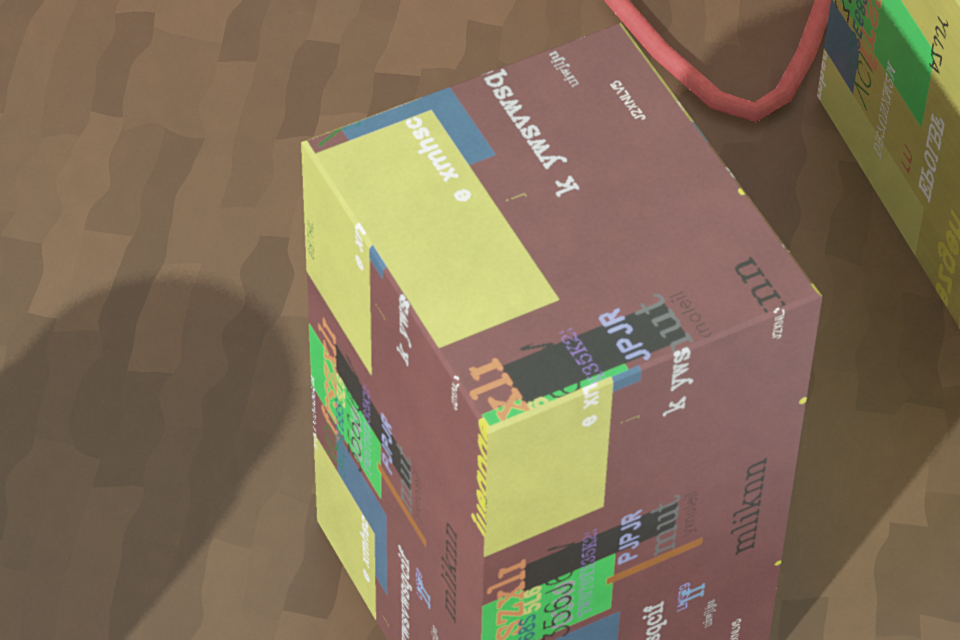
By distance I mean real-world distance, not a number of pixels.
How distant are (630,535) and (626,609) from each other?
27 millimetres

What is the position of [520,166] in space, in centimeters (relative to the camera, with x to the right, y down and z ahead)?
(0.8, -2.9, 63.0)

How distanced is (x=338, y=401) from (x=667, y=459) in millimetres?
83

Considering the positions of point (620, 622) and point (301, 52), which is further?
point (301, 52)

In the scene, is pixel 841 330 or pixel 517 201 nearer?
pixel 517 201

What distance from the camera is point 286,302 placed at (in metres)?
0.774

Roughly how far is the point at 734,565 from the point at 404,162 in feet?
0.371

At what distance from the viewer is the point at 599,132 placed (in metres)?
0.636

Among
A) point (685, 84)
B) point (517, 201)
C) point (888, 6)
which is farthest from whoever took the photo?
point (685, 84)

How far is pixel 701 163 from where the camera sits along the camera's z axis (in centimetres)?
63.1

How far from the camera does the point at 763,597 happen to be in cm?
69.1

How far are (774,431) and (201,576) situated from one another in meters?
0.150

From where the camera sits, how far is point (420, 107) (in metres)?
0.639

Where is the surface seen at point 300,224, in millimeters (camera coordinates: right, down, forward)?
(-43, -23, 789)

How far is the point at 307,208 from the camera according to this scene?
64.8cm

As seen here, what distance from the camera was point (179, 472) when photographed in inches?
29.29

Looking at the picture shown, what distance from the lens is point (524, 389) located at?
597 millimetres

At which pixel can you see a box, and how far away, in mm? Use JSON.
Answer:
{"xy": [552, 360], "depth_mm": 602}
